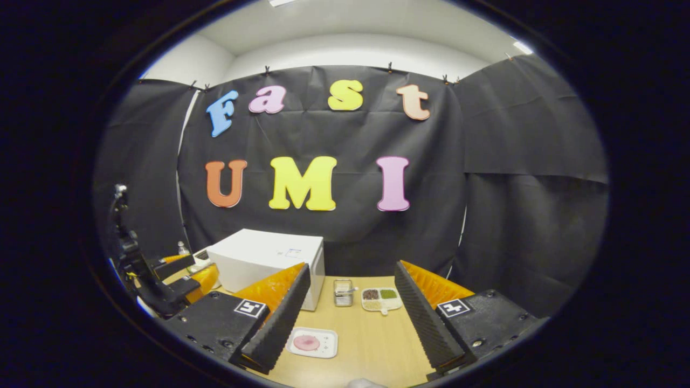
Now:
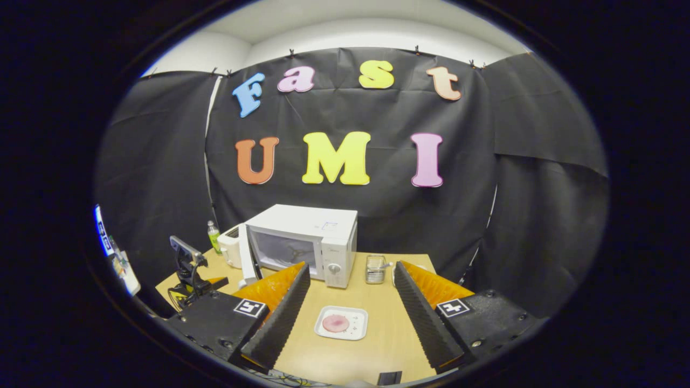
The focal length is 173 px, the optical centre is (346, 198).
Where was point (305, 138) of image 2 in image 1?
[272, 162]
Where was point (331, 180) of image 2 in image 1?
[297, 206]
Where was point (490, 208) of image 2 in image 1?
[461, 227]
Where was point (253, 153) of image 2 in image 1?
[222, 176]
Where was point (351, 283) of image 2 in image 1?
[320, 306]
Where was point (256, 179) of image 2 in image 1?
[225, 202]
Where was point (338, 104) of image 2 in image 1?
[306, 127]
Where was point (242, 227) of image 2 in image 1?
[209, 252]
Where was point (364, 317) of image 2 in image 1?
[334, 337]
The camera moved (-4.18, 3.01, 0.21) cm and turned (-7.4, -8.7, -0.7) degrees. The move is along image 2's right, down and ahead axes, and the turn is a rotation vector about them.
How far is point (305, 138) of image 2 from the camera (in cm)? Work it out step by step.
Same point in image 1: (272, 162)
Lens distortion: too large to triangulate
Depth by eye ≈ 85.4 cm
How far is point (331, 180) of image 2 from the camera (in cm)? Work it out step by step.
Same point in image 1: (297, 206)
Lens distortion: small
With the camera's turn undone = (297, 206) rotated by (7.4, 8.7, 0.7) degrees = (324, 183)
Parallax in x = 324 − 331 = -7 px, too small to triangulate
Depth by eye ≈ 89.4 cm
